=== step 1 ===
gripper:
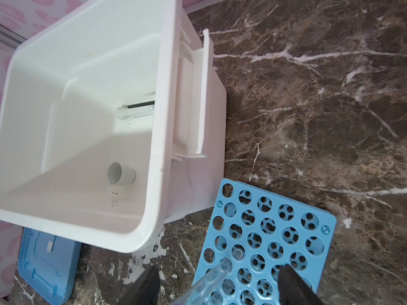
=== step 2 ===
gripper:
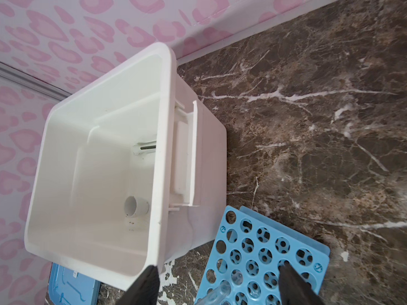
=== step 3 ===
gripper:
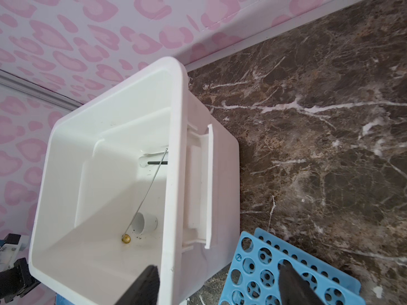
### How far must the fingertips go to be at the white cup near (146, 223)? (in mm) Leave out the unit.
306

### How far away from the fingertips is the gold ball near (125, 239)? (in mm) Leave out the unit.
387

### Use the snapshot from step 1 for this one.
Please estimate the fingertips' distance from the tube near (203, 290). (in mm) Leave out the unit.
88

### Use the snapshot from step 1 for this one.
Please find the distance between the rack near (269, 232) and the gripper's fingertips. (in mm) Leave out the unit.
130

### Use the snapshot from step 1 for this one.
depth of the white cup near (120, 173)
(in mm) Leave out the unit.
348

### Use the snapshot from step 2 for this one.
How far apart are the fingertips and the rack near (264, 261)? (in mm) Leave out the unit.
152

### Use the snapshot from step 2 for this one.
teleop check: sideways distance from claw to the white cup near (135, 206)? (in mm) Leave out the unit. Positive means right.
-163

